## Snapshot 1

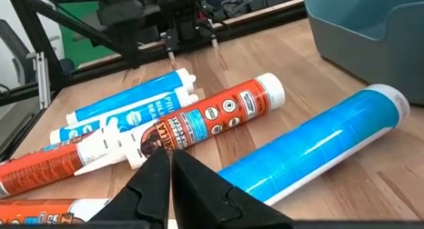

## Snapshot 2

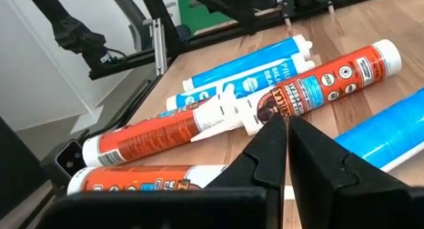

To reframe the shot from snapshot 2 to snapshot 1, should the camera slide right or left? right
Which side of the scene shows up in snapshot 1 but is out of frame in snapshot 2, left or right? right
